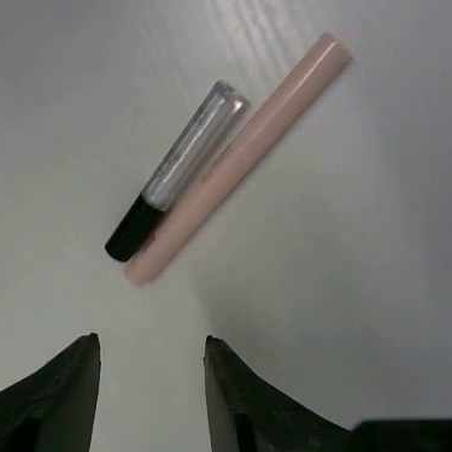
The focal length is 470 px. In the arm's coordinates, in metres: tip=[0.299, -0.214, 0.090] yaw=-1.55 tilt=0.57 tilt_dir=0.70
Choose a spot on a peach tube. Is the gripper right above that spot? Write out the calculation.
Peach tube: pixel (328, 57)
Spot straight below the gripper: (223, 259)
Gap right in the picture: about 0.037 m
Gap up in the picture: about 0.083 m
Picture right, in the arm's axes = (cos(yaw), sin(yaw)) = (cos(-1.55), sin(-1.55)) = (0.021, -1.000)
Picture up, in the arm's axes = (-sin(yaw), cos(yaw)) = (1.000, 0.021)
Move = gap right * picture right + gap up * picture up = 0.037 * (0.021, -1.000) + 0.083 * (1.000, 0.021) = (0.084, -0.035) m
Goal = tip + move = (0.299, -0.214) + (0.084, -0.035) = (0.383, -0.249) m
Distance to move = sqrt(0.084^2 + (-0.035)^2) = 0.091 m
Lined up (within 0.02 m)? 0.091 >= 0.02, so no
